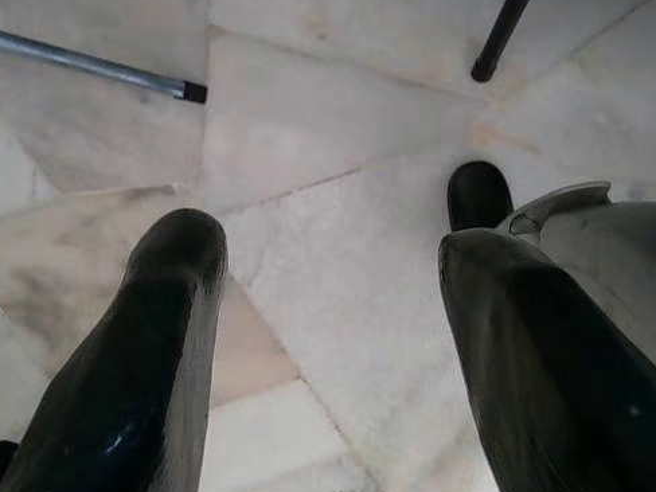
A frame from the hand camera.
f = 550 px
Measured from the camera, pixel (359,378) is 67 cm away.
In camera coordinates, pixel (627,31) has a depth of 60 cm.
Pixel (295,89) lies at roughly 64 cm from the camera.
